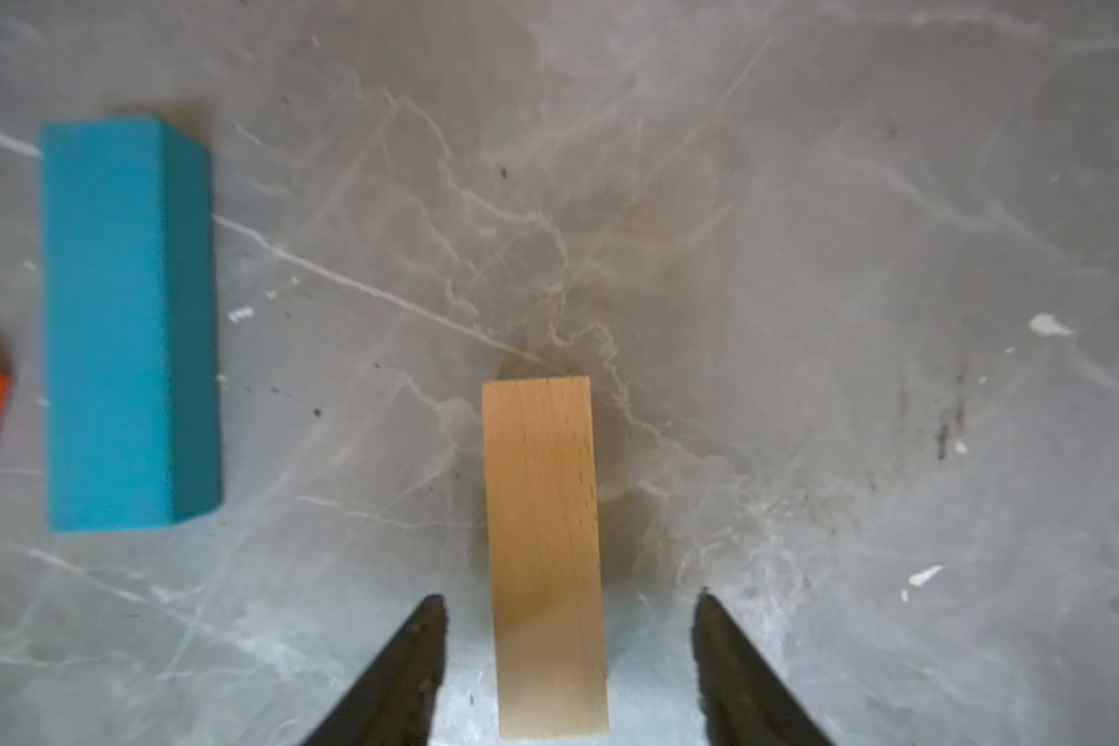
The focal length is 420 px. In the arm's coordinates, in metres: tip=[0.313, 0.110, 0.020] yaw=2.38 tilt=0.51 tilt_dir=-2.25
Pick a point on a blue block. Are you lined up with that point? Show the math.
Blue block: pixel (128, 236)
Going straight down, the gripper lands at: (564, 619)
Error right in the image: about -0.105 m
Error up in the image: about 0.081 m
Image right, in the arm's axes = (cos(yaw), sin(yaw)) = (cos(2.38), sin(2.38)) = (-0.724, 0.690)
Image up, in the arm's axes = (-sin(yaw), cos(yaw)) = (-0.690, -0.724)
Move = error right * image right + error up * image up = -0.105 * (-0.724, 0.690) + 0.081 * (-0.690, -0.724) = (0.020, -0.131) m
Goal = tip + move = (0.313, 0.110) + (0.020, -0.131) = (0.333, -0.021) m
Length of the move = sqrt(0.020^2 + (-0.131)^2) = 0.133 m
Lined up (within 0.02 m)? 0.133 >= 0.02, so no
